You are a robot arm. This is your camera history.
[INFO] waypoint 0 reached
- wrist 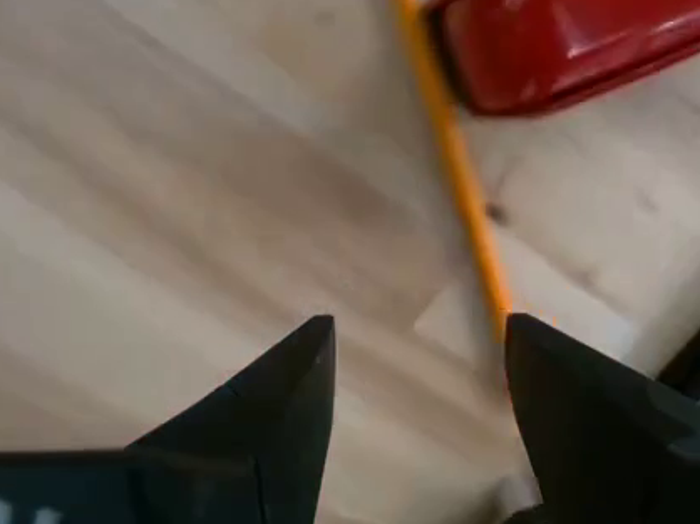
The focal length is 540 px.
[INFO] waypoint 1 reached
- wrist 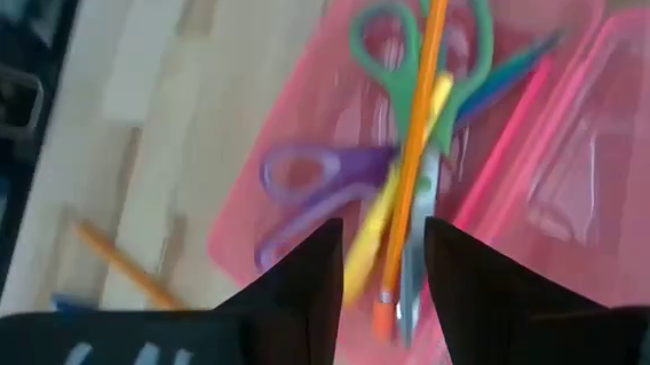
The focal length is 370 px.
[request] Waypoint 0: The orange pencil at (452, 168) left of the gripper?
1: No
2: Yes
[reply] 1
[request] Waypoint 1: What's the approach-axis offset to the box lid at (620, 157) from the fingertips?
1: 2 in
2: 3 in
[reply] 2
